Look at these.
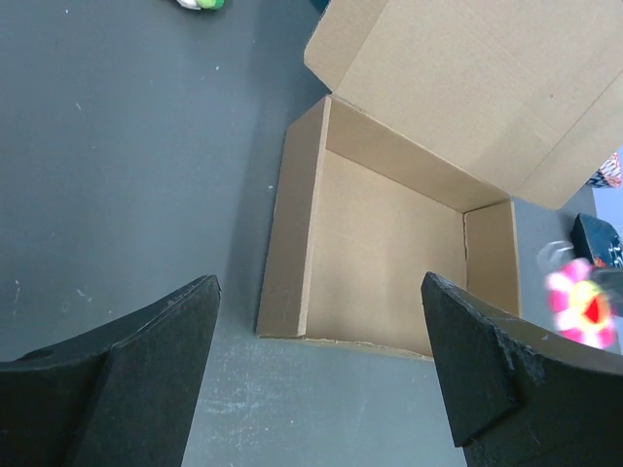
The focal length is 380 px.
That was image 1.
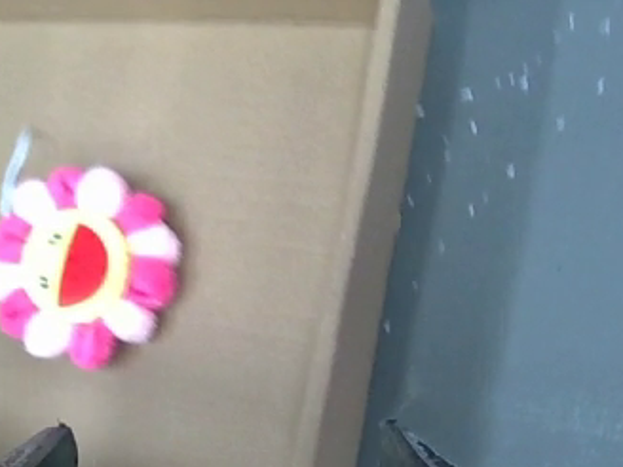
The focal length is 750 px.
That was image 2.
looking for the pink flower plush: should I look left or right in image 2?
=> left
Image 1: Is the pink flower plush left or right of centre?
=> right
